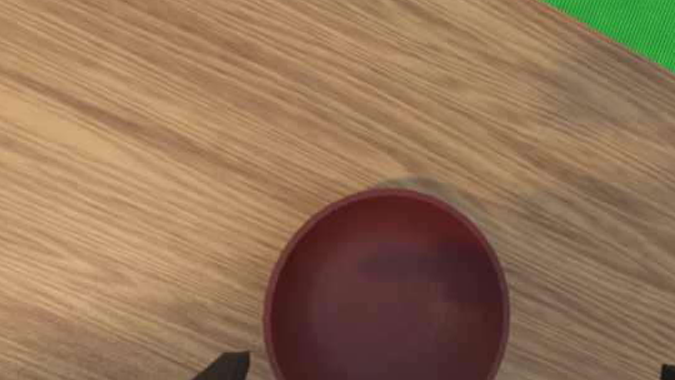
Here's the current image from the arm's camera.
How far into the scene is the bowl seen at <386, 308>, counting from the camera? Approximately 8 inches.
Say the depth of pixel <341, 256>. Approximately 7 inches.
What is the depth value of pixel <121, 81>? Approximately 7 inches.
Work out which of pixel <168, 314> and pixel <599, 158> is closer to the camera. Pixel <168, 314>.
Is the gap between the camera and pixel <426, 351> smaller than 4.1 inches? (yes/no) No.
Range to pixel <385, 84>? Approximately 8 inches.
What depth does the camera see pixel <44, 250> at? Approximately 7 inches.
